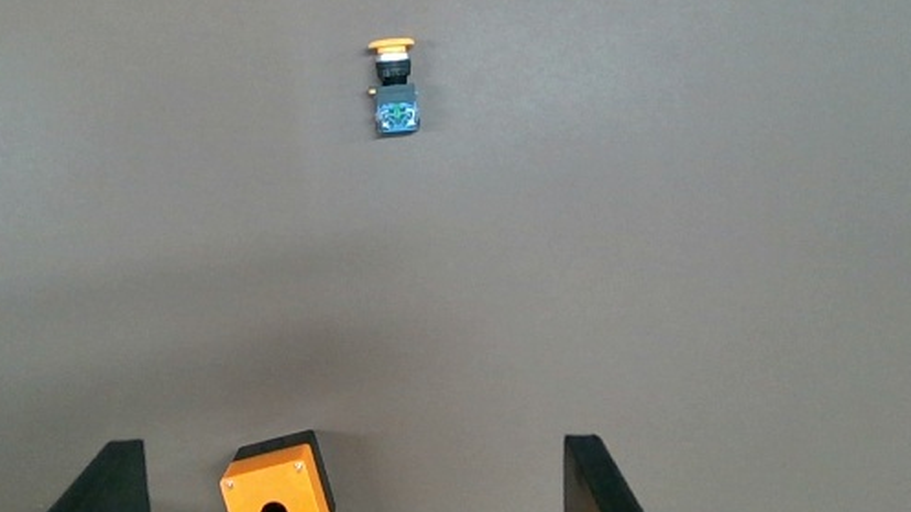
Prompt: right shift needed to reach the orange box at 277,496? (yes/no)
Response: No.

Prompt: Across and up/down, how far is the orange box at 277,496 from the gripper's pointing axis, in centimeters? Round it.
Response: left by 9, then down by 23

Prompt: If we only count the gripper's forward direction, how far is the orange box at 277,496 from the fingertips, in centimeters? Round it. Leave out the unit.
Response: 38

